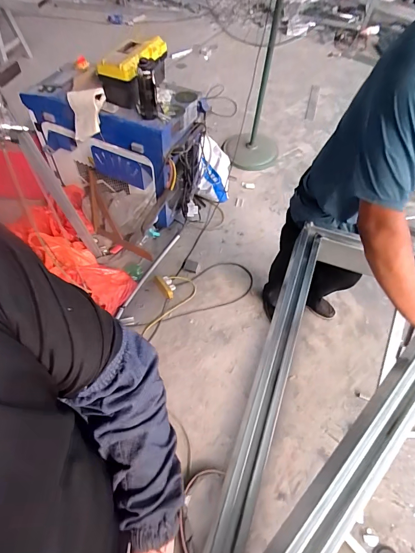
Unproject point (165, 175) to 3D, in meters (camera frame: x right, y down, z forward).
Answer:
(-0.213, -0.488, 1.575)

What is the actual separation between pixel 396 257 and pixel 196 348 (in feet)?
3.458

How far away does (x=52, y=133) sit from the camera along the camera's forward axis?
5.396 ft

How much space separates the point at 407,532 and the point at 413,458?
279 millimetres

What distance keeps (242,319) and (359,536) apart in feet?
3.271

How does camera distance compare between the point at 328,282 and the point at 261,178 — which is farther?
the point at 261,178

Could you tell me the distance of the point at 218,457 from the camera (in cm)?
125.7

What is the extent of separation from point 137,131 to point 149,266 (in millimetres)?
660

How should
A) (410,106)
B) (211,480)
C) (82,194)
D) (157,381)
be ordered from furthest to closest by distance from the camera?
(82,194) → (211,480) → (410,106) → (157,381)

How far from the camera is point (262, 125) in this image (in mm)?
2417

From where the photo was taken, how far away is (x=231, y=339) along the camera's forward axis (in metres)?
1.599

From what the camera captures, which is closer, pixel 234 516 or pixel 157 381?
pixel 157 381

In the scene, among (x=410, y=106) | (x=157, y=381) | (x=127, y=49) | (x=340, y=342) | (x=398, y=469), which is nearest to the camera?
(x=157, y=381)

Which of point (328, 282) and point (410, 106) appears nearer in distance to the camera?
point (410, 106)

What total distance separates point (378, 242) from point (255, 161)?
1.801 metres

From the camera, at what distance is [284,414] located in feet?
4.564

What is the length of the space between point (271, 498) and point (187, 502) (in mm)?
352

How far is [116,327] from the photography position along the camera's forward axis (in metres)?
0.362

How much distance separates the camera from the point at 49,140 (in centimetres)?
169.4

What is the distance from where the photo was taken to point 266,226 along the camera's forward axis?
6.989 feet

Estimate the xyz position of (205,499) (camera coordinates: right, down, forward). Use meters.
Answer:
(-0.009, 0.880, 1.164)

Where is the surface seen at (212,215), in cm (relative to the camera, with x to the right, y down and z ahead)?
(1.9, -38.2, 207.2)

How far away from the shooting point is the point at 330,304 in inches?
67.15
